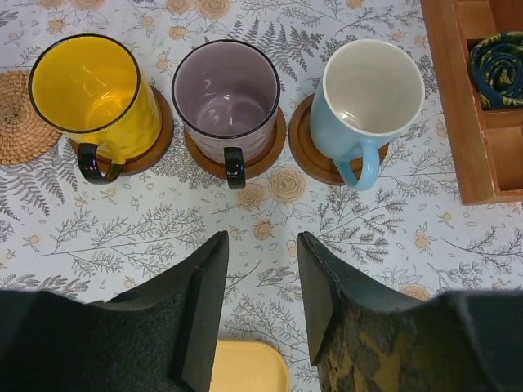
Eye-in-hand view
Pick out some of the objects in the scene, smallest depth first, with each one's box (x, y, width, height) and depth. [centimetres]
light blue mug: [310, 39, 115, 151]; 30.7 cm
yellow plastic tray: [209, 340, 80, 52]; 30.7 cm
wooden compartment box: [422, 0, 101, 205]; 31.4 cm
yellow mug: [29, 34, 133, 150]; 31.5 cm
round wooden coaster: [69, 86, 105, 90]; 33.1 cm
woven wicker coaster: [0, 71, 61, 94]; 33.5 cm
round wooden coaster: [184, 108, 102, 71]; 33.7 cm
purple mug: [172, 40, 108, 149]; 33.8 cm
rolled dark green cloth: [471, 32, 52, 78]; 33.9 cm
round wooden coaster: [289, 95, 99, 90]; 34.0 cm

